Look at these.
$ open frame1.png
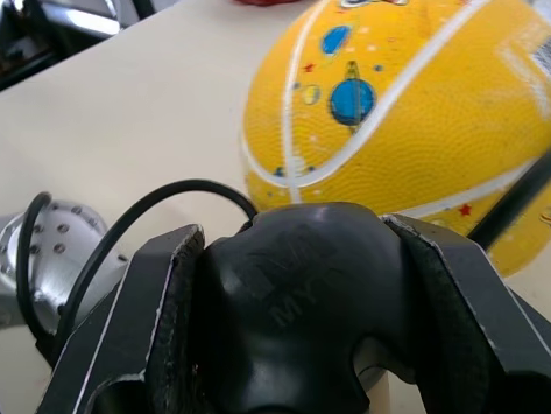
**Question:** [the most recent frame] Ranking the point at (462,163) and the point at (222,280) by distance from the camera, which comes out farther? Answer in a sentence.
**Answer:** The point at (462,163) is the farther one.

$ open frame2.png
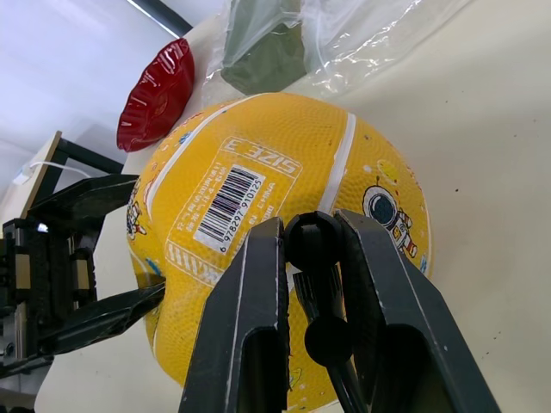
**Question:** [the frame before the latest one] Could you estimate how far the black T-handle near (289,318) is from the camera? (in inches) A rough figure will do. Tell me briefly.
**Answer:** Around 3 inches.

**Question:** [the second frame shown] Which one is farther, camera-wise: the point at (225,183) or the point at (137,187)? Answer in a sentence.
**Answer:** The point at (137,187) is the farther one.

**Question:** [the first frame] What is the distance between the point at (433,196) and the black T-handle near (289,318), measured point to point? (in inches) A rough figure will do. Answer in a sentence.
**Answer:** I get 5 inches.

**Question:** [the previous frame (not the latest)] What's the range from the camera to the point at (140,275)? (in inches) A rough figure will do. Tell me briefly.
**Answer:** Close to 3 inches.

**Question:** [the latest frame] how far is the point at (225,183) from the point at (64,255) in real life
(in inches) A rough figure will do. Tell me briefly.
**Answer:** Approximately 5 inches.

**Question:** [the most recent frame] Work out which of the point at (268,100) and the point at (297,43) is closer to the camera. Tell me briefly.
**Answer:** Looks like the point at (268,100).

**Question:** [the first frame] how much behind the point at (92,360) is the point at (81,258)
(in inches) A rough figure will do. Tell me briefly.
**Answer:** by 6 inches

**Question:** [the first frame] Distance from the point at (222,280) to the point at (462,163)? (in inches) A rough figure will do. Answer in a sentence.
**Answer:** I'd say 6 inches.

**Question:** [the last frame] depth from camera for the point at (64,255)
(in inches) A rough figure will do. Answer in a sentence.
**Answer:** It's about 8 inches away.

